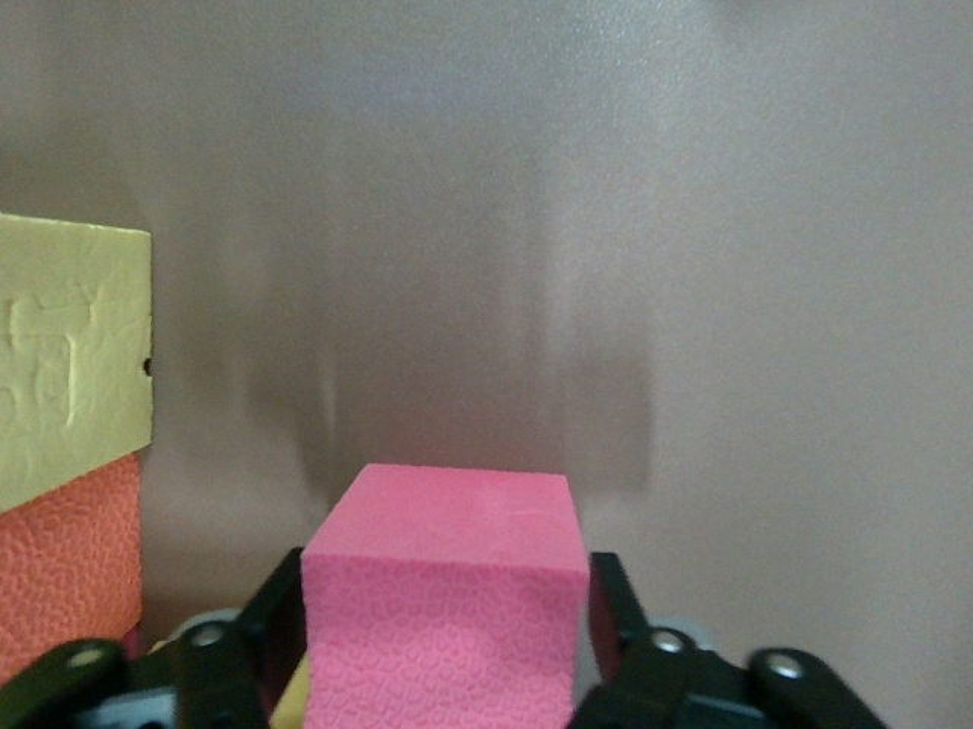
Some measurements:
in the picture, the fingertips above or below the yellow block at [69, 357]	Below.
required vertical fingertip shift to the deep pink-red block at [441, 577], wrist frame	Up by 2.1 cm.
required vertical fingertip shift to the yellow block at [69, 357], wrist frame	Up by 6.7 cm.
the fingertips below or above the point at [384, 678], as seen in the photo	Above.
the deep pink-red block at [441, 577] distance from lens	12.7 cm.
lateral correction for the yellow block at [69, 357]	Left by 9.0 cm.
